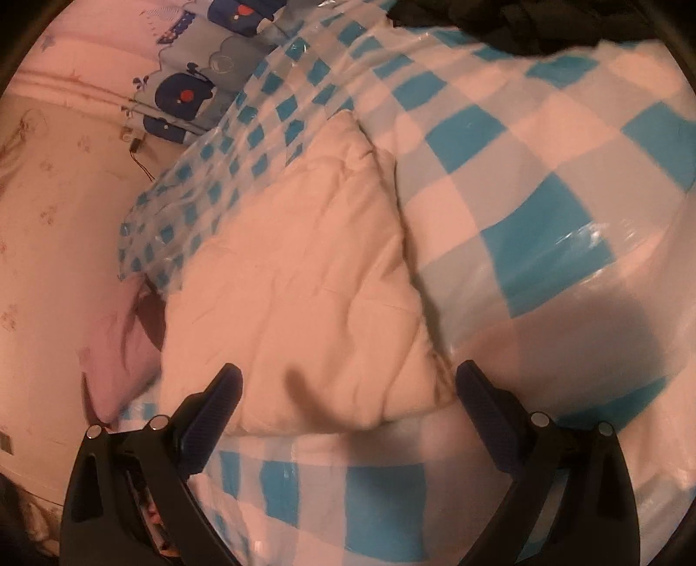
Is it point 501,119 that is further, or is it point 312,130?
point 312,130

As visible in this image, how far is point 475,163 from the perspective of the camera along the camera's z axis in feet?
0.497

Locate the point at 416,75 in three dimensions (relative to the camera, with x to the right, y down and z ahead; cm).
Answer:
(8.4, -27.1, 24.8)

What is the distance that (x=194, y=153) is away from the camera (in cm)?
68.8

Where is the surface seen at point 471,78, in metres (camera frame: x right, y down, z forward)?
(0.126, -0.220, 0.189)

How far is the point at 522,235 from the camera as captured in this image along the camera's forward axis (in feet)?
0.363

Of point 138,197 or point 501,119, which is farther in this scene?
point 138,197

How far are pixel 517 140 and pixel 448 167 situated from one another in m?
0.057

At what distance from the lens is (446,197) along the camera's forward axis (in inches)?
6.24

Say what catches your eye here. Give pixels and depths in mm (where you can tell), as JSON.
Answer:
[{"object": "checked cover", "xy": [522, 174], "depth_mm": 121}, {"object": "pink cloth", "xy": [118, 361]}, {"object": "cream patterned wall", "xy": [52, 217]}]

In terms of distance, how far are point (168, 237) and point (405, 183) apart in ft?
2.642

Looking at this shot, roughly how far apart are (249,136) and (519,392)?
713 millimetres

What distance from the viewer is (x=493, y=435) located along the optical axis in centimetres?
7.0

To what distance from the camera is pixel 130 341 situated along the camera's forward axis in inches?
23.56

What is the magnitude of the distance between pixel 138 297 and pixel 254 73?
76.6cm

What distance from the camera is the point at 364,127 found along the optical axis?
11.25 inches

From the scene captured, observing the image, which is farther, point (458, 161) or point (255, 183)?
point (255, 183)

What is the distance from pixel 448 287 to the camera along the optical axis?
0.135 metres
